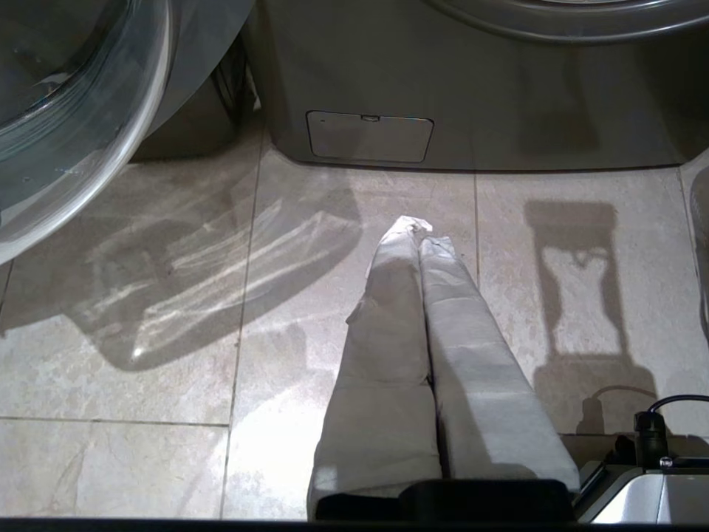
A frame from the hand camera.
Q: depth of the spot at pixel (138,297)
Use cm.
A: 68.6 centimetres
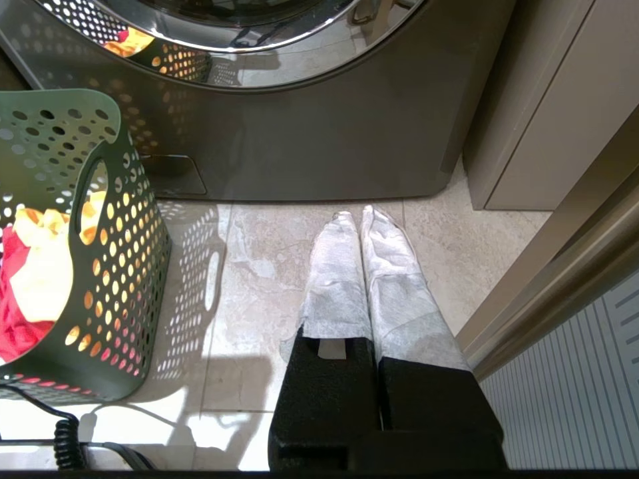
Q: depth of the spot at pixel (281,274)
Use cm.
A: 77.7 centimetres
